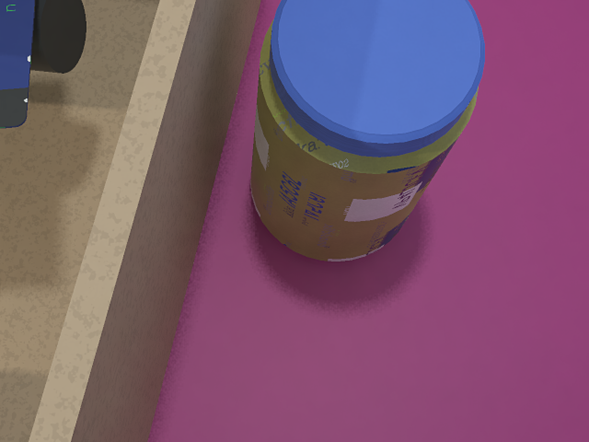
(1) Range to the jar located at <358, 116>?
Solution: 26.7 cm.
(2) At what distance from the camera does the surface at <69, 174> appear?
Solution: 39.0 cm.
(3) Need depth of the surface at <352, 302> from the camera.
Solution: 38.6 cm.
(4) I need to know: is the surface at <43, 395> over 30 cm from the camera? Write 1 for yes and 0 for no.
Solution: 0
(5) From this vantage point, how far off is the surface at <21, 187>?
Solution: 38.7 cm.
(6) How far away from the viewer does the surface at <395, 308> sit?
Solution: 38.6 cm.
(7) What is the direct line distance between the jar located at <358, 116> and the surface at <395, 308>?
Solution: 13.9 cm.
(8) How far does the surface at <238, 145> sit from the surface at <444, 170>?
Solution: 9.3 cm.
